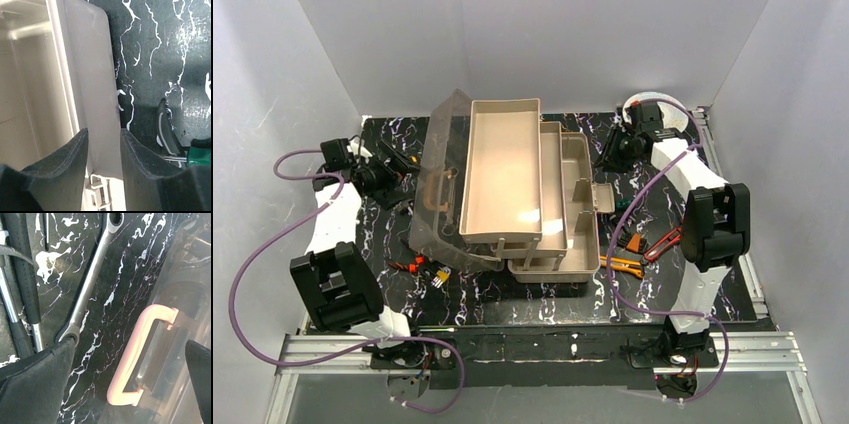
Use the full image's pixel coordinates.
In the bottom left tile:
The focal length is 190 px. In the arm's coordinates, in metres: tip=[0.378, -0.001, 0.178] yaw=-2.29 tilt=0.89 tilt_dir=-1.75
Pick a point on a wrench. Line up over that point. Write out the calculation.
Wrench: at (89, 283)
Spot straight below the gripper: (40, 296)
Gap right in the image ≈ 0.070 m
Gap up in the image ≈ 0.004 m
Image right, in the arm's axes = (cos(yaw), sin(yaw)) = (cos(-2.29), sin(-2.29)) = (-0.659, -0.752)
Image up, in the arm's axes = (-sin(yaw), cos(yaw)) = (0.752, -0.659)
Move = gap right × image right + gap up × image up = 0.070 × (-0.659, -0.752) + 0.004 × (0.752, -0.659) = (-0.043, -0.055) m
Target = tip + move = (0.378, -0.001) + (-0.043, -0.055) = (0.335, -0.056) m
Distance to move = √((-0.043)² + (-0.055)²) = 0.070 m
Lined up to begin with (within 0.02 m)? 0.070 ≥ 0.02, so no
